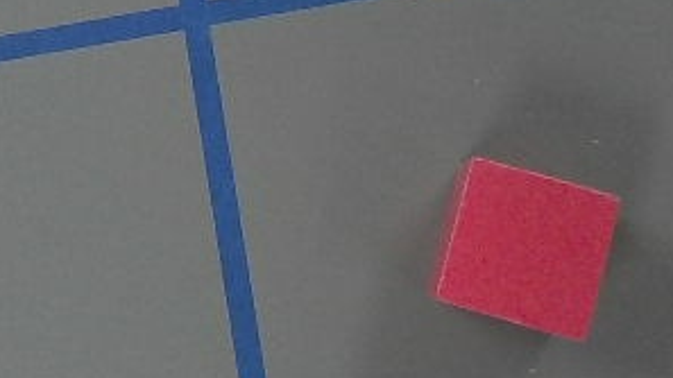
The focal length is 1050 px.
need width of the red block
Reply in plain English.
My estimate is 52 mm.

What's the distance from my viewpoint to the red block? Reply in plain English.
About 348 mm.

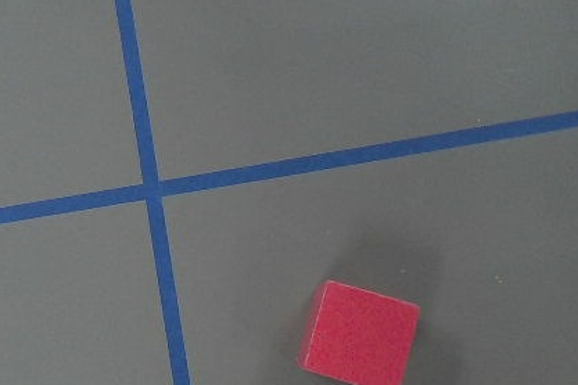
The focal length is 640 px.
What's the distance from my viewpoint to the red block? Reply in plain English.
About 339 mm.

